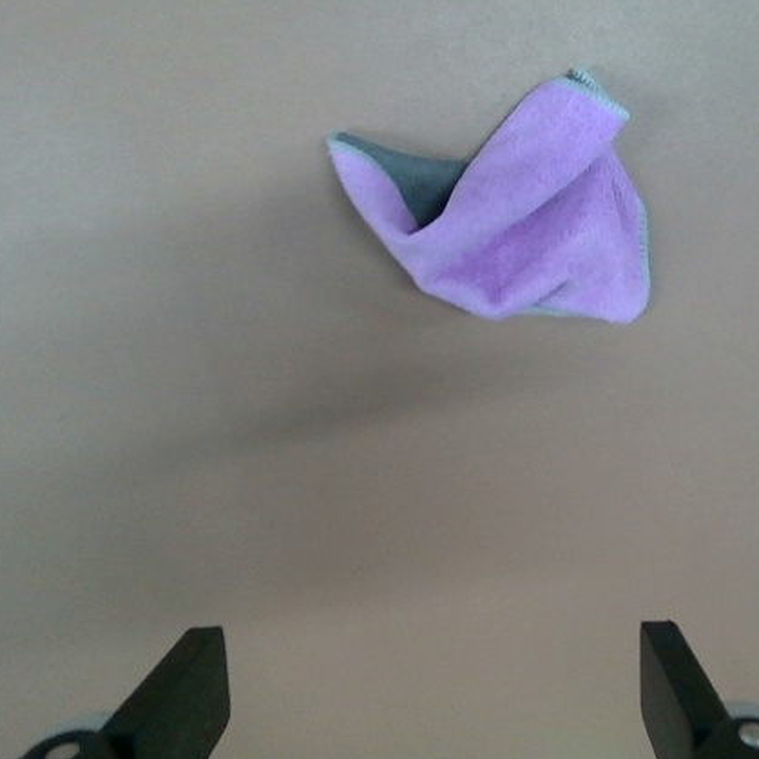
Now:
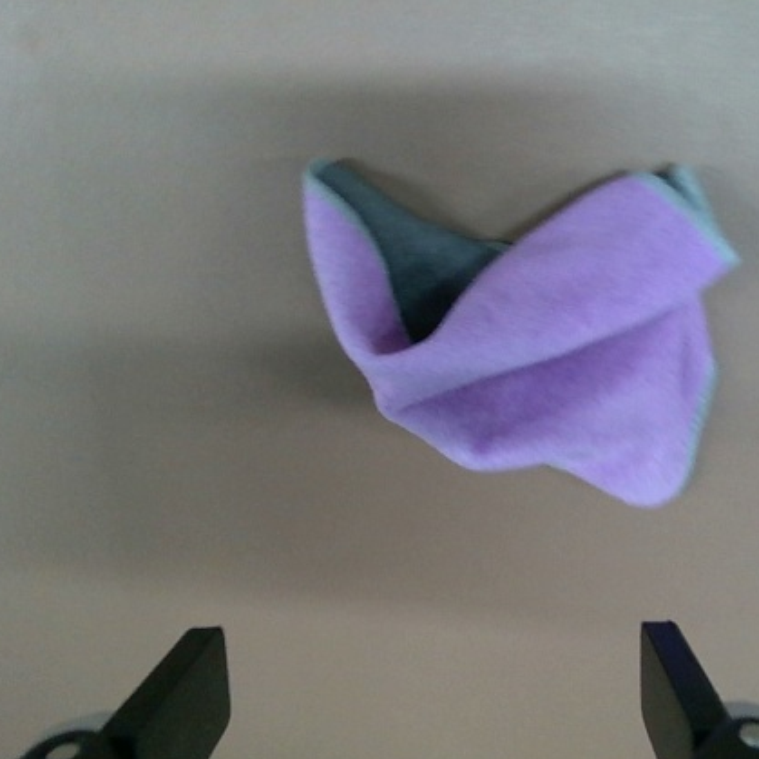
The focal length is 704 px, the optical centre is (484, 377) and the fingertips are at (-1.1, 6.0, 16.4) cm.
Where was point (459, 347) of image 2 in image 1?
[462, 215]
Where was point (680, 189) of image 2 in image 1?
[578, 80]
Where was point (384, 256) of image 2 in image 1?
[395, 181]
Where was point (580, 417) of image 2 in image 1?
[557, 255]
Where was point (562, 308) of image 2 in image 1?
[522, 175]
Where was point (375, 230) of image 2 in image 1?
[385, 166]
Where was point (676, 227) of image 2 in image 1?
[582, 103]
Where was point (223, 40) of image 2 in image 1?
[249, 68]
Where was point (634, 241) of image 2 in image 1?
[558, 121]
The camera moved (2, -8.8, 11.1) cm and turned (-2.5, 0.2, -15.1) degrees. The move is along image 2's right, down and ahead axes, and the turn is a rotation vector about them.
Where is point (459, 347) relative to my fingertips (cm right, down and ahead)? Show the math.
In image 1: (462, 215)
Lens distortion: small
Without the rotation = (462, 215) rotated by (2.5, -0.2, 15.1) degrees = (507, 182)
Disparity in y = 182 − 347 = -165 px
Pixels from centre = 182 − 377 = -195 px
Depth = (focal length × move down − pixels from centre × move ahead) / disparity = (704 × (-8.8) − (-195) × 11.1) / (-165) = (-6195.2 − (-2164.5)) / (-165) = -4030.7 / (-165) = 24.4 cm
Right of the camera = (x − centre x) × depth / focal length = (459 − 484) × 24.4 / 704 = -0.9 cm
Down from the camera = (y − centre y) × depth / focal length = (347 − 377) × 24.4 / 704 = -1.0 cm
Offset = (right, down, depth) − fingertips = (-0.9, -1.0, 24.4) − (-1.1, 6.0, 16.4) = (0.2, -7.0, 8.0) cm
If I closed now, would that point be between the fingertips? no
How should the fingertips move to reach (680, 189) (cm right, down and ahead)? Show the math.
In image 1: (578, 80)
Lens distortion: small
Without the rotation = (578, 80) rotated by (2.5, -0.2, 15.1) degrees = (657, 79)
Disparity in y = 79 − 189 = -110 px
Pixels from centre = 79 − 377 = -298 px
Depth = (focal length × move down − pixels from centre × move ahead) / disparity = (704 × (-8.8) − (-298) × 11.1) / (-110) = (-6195.2 − (-3307.8)) / (-110) = -2887.4 / (-110) = 26.2 cm
Right of the camera = (x − centre x) × depth / focal length = (680 − 484) × 26.2 / 704 = 7.3 cm
Down from the camera = (y − centre y) × depth / focal length = (189 − 377) × 26.2 / 704 = -7.0 cm
Offset = (right, down, depth) − fingertips = (7.3, -7.0, 26.2) − (-1.1, 6.0, 16.4) = (8.4, -13.0, 9.8) cm
If I closed now, would that point be between the fingertips? no
